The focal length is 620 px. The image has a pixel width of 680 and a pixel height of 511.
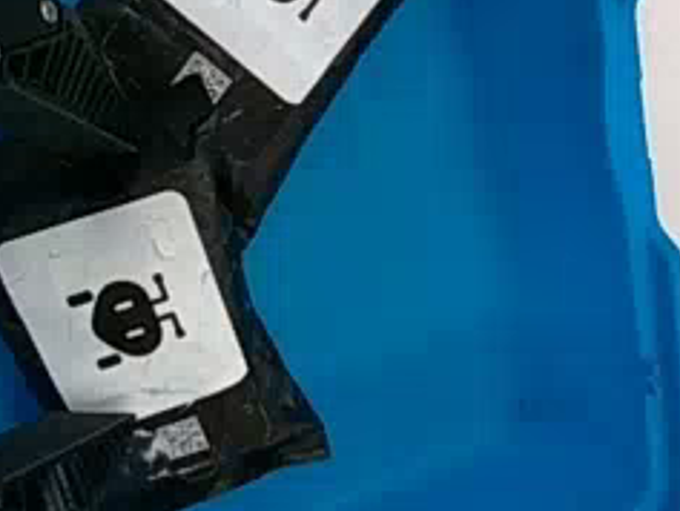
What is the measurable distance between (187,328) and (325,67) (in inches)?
3.63

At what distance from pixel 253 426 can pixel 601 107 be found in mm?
148

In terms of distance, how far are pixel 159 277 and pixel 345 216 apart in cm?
8.6

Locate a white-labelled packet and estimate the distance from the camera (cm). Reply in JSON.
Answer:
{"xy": [119, 308], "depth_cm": 17.8}

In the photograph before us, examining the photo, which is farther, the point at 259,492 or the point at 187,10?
the point at 259,492

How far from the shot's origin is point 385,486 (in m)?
0.27

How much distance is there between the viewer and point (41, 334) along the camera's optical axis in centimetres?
17.6

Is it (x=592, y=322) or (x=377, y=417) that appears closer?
(x=592, y=322)

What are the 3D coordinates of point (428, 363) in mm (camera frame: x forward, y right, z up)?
(268, 39, -47)

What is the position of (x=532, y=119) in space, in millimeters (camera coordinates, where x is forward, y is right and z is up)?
(224, 69, 49)

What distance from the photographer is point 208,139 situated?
0.19m

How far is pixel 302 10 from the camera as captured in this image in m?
0.19

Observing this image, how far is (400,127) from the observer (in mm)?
242

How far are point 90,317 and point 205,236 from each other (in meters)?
0.04

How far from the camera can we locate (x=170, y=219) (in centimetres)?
17.5

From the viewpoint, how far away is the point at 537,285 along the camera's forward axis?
0.837 ft

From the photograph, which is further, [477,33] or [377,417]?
[377,417]

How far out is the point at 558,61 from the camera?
20.5cm
